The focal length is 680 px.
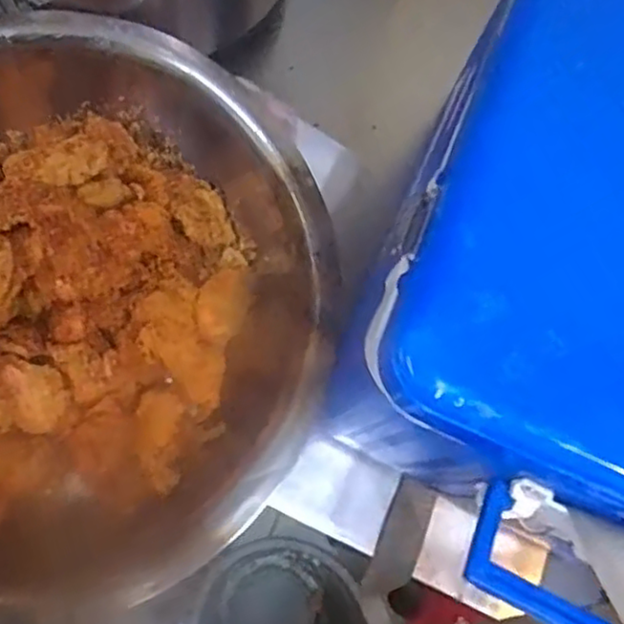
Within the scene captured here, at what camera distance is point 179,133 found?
0.736 meters

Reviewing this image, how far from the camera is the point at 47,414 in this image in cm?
63.2

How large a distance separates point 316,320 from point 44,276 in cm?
25.6

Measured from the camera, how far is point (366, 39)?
99.4 centimetres

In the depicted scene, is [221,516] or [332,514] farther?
[332,514]

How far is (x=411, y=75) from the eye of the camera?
3.455 ft

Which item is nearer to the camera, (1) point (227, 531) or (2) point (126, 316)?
(1) point (227, 531)

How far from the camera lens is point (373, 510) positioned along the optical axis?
71.7 centimetres

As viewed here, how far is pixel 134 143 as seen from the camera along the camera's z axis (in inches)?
29.84

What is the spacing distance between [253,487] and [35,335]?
0.262 m

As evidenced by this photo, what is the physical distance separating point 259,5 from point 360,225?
10.86 inches

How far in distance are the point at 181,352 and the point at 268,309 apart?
0.140 metres

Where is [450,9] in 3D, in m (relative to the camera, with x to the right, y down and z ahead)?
(0.197, -0.443, 0.995)

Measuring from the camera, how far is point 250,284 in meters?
0.735

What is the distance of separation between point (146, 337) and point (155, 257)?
0.313 feet

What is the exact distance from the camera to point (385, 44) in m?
1.006

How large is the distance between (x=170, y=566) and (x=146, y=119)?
1.505 feet

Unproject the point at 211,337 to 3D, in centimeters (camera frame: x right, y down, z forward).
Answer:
(-10.4, 2.5, 68.8)

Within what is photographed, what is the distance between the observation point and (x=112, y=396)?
64.8 centimetres

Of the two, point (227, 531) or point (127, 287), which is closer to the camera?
point (227, 531)

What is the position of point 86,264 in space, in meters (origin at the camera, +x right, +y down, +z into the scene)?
(-0.217, -0.046, 0.627)
